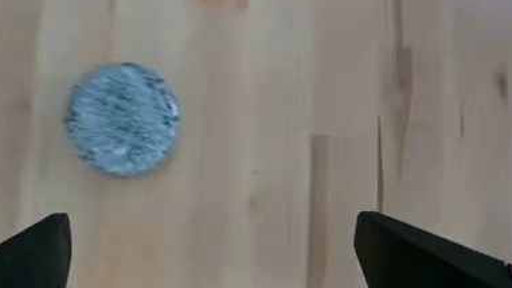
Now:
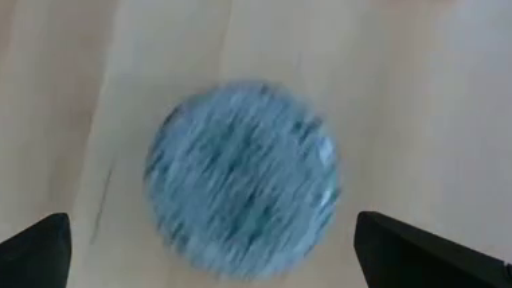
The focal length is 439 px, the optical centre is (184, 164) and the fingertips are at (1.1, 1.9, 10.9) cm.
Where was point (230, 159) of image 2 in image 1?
[112, 106]
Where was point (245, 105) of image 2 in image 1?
[118, 75]
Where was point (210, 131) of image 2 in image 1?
[99, 91]
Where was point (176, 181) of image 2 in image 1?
[82, 124]
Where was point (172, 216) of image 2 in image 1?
[83, 144]
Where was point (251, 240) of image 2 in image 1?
[132, 150]
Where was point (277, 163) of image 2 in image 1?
[141, 105]
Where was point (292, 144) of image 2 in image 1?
[148, 93]
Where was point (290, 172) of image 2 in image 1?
[149, 109]
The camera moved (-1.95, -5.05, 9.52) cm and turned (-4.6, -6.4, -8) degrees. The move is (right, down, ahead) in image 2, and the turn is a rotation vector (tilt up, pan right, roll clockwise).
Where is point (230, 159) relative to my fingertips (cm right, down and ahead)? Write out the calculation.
Match in image 1: (112, 106)
Lens distortion: small
Without the rotation = (112, 106) rotated by (4.6, 6.4, 8) degrees = (172, 64)
Shift in y = 64 − 159 = -95 px
Pixels from centre = 64 − 164 = -100 px
Depth = (focal length × move down − pixels from centre × move ahead) / shift = (439 × (-5.05) − (-100) × 9.52) / (-95) = (-2216.95 − (-952)) / (-95) = -1264.95 / (-95) = 13.3 cm
Right of the camera = (x − centre x) × depth / focal length = (230 − 184) × 13.3 / 439 = 1.4 cm
Down from the camera = (y − centre y) × depth / focal length = (159 − 164) × 13.3 / 439 = -0.2 cm
From the fingertips = (right, down, depth) − fingertips = (1.4, -0.2, 13.3) − (1.1, 1.9, 10.9) = (0.3, -2.1, 2.4) cm
Between the fingers? no
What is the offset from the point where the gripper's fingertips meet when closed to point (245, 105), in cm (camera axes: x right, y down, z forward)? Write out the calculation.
Match in image 1: (118, 75)
Lens distortion: small
Without the rotation = (118, 75) rotated by (4.6, 6.4, 8) degrees = (182, 34)
Shift in y = 34 − 105 = -71 px
Pixels from centre = 34 − 164 = -130 px
Depth = (focal length × move down − pixels from centre × move ahead) / shift = (439 × (-5.05) − (-130) × 9.52) / (-71) = (-2216.95 − (-1237.6)) / (-71) = -979.35 / (-71) = 13.8 cm
Right of the camera = (x − centre x) × depth / focal length = (245 − 184) × 13.8 / 439 = 1.9 cm
Down from the camera = (y − centre y) × depth / focal length = (105 − 164) × 13.8 / 439 = -1.9 cm
From the fingertips = (right, down, depth) − fingertips = (1.9, -1.9, 13.8) − (1.1, 1.9, 10.9) = (0.8, -3.8, 2.9) cm
Between the fingers? no
